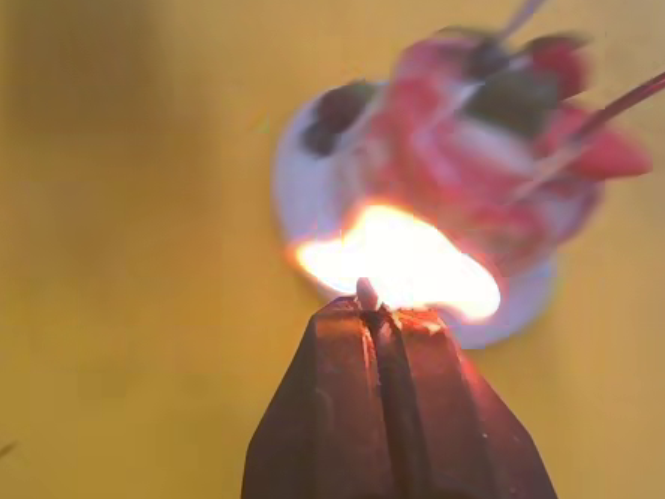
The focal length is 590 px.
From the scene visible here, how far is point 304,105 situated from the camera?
0.807ft

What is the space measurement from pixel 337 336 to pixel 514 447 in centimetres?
2.6

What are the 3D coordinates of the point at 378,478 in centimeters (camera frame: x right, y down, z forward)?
(0.5, 2.4, 6.1)

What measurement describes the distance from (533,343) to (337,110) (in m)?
0.117

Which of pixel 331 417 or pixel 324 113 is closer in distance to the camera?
pixel 331 417

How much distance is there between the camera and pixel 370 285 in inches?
3.80

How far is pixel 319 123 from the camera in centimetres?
22.5

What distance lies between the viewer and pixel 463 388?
0.233 feet

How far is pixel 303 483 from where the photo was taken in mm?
60

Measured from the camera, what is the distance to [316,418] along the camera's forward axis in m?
0.066

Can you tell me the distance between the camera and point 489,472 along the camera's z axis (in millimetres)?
62

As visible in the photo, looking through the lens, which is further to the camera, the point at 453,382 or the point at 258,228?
the point at 258,228

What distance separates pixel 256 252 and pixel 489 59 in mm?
99

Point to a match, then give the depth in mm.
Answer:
[369, 295], 93 mm

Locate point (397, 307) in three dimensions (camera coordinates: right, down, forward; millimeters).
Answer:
(9, 8, 85)

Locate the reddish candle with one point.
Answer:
(649, 86)

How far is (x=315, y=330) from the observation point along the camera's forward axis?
0.080 metres

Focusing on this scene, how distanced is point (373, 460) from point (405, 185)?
135mm

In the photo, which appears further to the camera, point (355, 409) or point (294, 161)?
point (294, 161)
